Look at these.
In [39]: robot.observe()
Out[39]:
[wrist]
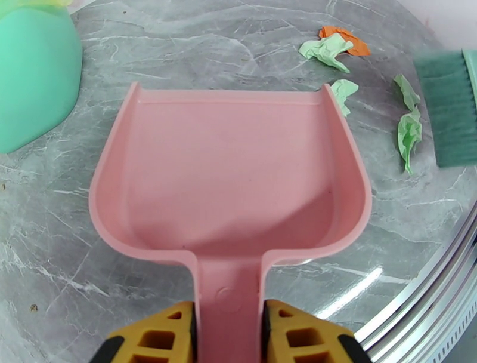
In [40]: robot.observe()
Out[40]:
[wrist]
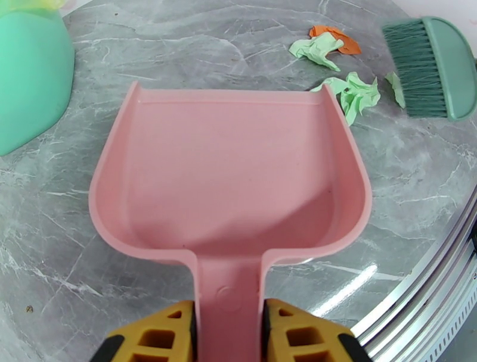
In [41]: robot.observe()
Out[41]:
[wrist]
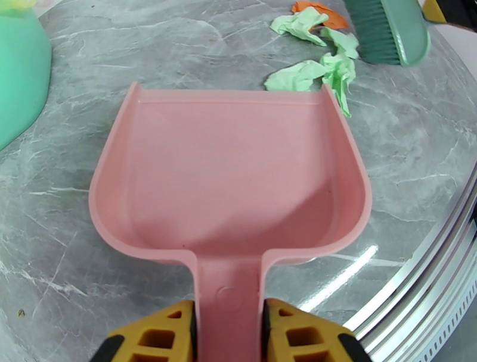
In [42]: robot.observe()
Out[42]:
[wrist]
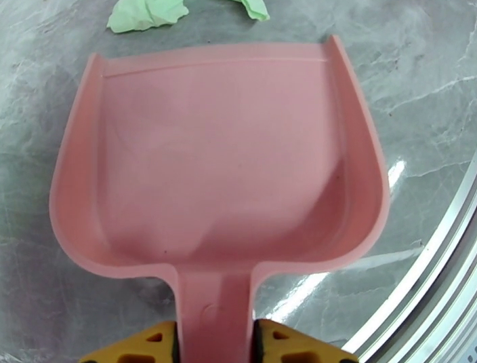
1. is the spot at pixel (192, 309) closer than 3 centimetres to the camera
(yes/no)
no
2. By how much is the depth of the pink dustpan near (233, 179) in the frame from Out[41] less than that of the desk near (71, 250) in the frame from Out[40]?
7.7 centimetres
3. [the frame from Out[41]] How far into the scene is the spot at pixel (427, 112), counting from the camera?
25.7 centimetres
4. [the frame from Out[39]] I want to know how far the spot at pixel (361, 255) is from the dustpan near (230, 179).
17.4 centimetres
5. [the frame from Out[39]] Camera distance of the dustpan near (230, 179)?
14.0 centimetres
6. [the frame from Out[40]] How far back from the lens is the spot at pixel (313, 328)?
6.7 centimetres
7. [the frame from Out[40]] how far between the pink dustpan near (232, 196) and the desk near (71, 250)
19.9 centimetres
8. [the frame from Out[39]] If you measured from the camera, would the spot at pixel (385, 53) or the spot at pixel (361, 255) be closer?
the spot at pixel (361, 255)
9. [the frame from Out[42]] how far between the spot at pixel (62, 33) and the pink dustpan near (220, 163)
15.1 centimetres
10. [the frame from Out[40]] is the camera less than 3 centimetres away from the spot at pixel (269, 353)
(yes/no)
no
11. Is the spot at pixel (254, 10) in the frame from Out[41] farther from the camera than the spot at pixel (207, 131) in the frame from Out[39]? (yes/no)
yes
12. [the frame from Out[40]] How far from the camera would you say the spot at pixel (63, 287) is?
20.5 centimetres
